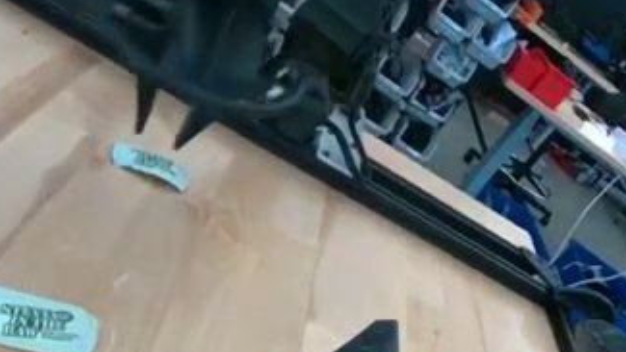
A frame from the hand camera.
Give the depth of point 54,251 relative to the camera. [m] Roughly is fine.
Its depth is about 0.40 metres.

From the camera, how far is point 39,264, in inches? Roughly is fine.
It's 15 inches away.

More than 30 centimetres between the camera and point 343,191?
yes

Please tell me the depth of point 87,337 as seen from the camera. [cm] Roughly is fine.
That's 36 centimetres.

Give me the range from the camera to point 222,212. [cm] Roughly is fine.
It's about 52 centimetres away.

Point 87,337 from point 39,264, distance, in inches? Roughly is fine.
About 2 inches apart.

